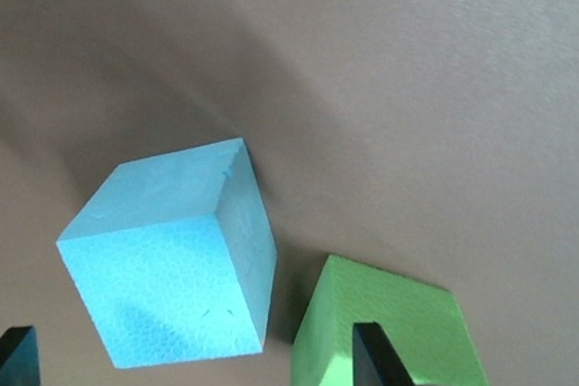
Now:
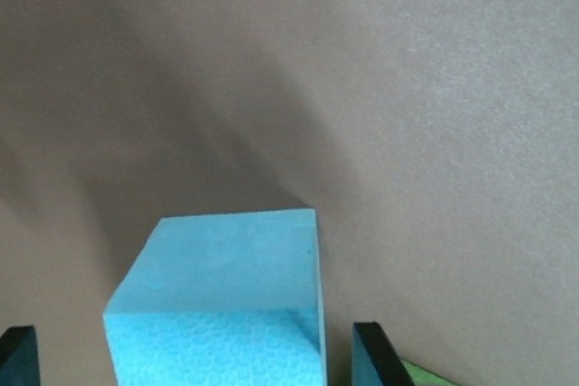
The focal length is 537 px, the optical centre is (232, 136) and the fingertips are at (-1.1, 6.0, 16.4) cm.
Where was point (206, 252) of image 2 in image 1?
[145, 184]
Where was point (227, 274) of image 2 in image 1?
[156, 199]
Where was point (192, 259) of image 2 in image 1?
[133, 191]
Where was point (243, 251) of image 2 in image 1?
[174, 179]
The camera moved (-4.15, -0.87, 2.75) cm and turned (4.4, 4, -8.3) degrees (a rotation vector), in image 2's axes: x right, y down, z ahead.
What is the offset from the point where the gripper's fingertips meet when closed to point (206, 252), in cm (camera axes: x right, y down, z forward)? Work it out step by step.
Match in image 1: (145, 184)
Lens distortion: small
Without the rotation = (145, 184) rotated by (-4.4, -4, 8.3) degrees = (96, 211)
Shift in x = 96 − 206 = -110 px
Pixels from centre = 96 − 232 = -136 px
Depth = (focal length × move right − pixels from centre × move ahead) / shift = (537 × (-4.15) − (-136) × 2.75) / (-110) = (-2228.55 − (-374)) / (-110) = -1854.55 / (-110) = 16.9 cm
Right of the camera = (x − centre x) × depth / focal length = (206 − 232) × 16.9 / 537 = -0.8 cm
Down from the camera = (y − centre y) × depth / focal length = (252 − 136) × 16.9 / 537 = 3.7 cm
From the fingertips = (right, down, depth) − fingertips = (-0.8, 3.7, 16.9) − (-1.1, 6.0, 16.4) = (0.3, -2.3, 0.5) cm
Between the fingers? no
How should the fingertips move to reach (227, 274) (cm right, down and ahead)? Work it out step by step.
Match in image 1: (156, 199)
Lens distortion: small
Without the rotation = (156, 199) rotated by (-4.4, -4, 8.3) degrees = (105, 228)
Shift in x = 105 − 227 = -122 px
Pixels from centre = 105 − 232 = -127 px
Depth = (focal length × move right − pixels from centre × move ahead) / shift = (537 × (-4.15) − (-127) × 2.75) / (-122) = (-2228.55 − (-349.25)) / (-122) = -1879.3 / (-122) = 15.4 cm
Right of the camera = (x − centre x) × depth / focal length = (227 − 232) × 15.4 / 537 = -0.1 cm
Down from the camera = (y − centre y) × depth / focal length = (274 − 136) × 15.4 / 537 = 4.0 cm
From the fingertips = (right, down, depth) − fingertips = (-0.1, 4.0, 15.4) − (-1.1, 6.0, 16.4) = (1.0, -2.0, -1.0) cm
Between the fingers? no
